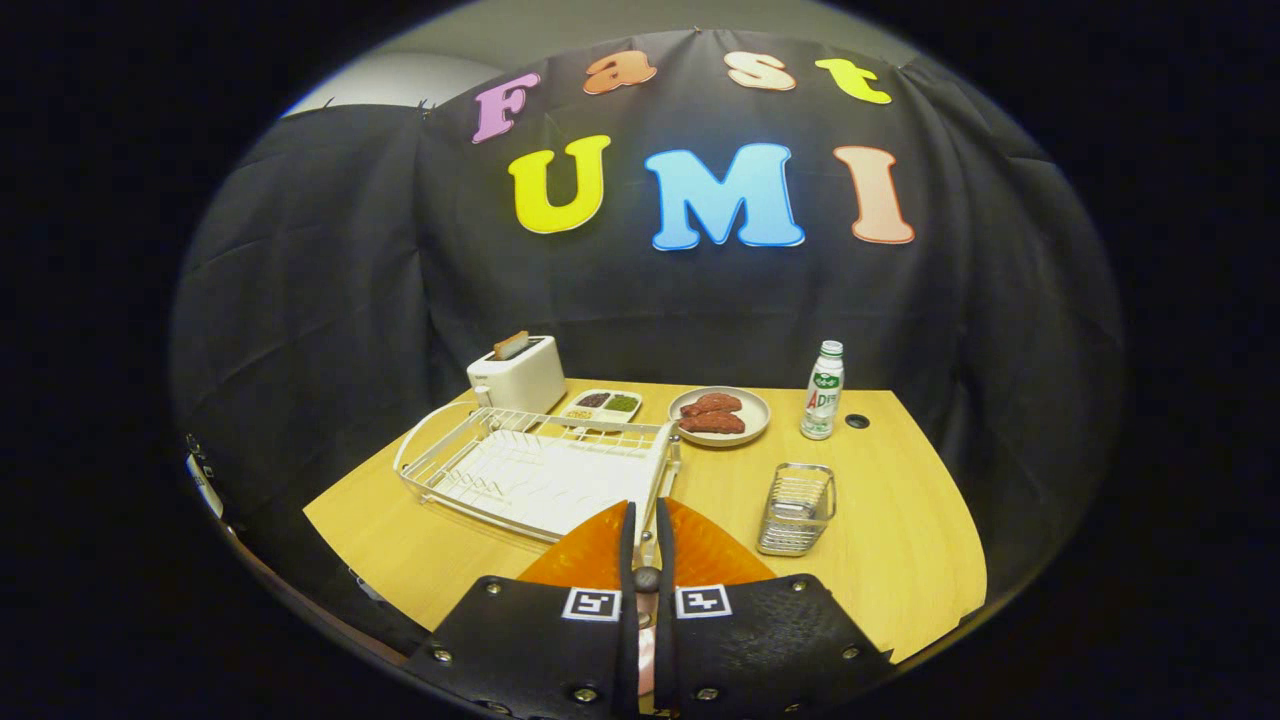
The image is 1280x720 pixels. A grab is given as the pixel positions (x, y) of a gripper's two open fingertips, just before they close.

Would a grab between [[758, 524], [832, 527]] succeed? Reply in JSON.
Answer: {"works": true}

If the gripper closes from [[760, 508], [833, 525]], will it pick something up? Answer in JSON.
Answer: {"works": true}

